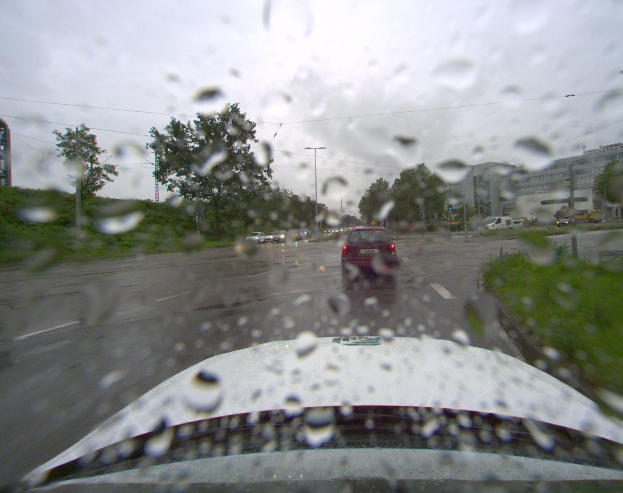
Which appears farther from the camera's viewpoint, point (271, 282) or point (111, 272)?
point (111, 272)

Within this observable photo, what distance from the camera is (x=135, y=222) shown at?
38.8m

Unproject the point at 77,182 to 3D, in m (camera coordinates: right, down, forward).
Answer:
(-21.94, -6.23, 31.91)

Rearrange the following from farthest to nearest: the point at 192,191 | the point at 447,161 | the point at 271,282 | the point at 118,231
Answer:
the point at 192,191 → the point at 118,231 → the point at 447,161 → the point at 271,282

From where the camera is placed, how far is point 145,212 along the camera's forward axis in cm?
4456

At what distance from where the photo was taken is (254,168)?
49924mm

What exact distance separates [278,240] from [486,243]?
974 inches

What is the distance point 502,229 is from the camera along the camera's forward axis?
31070 mm

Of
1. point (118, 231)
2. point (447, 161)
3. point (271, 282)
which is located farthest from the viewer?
point (118, 231)

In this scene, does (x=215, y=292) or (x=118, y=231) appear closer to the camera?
(x=215, y=292)

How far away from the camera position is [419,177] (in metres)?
64.3

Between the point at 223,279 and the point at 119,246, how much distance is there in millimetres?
22167

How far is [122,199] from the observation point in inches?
1710

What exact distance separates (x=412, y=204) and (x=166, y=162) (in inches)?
1865

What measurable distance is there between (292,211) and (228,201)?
2929cm

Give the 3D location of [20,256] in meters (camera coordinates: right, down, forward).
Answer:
(-17.92, 0.46, 21.82)

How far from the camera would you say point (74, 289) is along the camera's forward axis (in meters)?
9.88

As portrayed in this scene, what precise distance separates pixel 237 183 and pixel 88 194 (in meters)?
21.6

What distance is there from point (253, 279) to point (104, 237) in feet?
81.1

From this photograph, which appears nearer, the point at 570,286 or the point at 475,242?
the point at 570,286

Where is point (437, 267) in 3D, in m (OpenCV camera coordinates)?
(4.30, 0.70, 9.73)

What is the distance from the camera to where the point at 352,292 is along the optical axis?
8.18 metres

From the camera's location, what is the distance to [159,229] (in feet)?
122
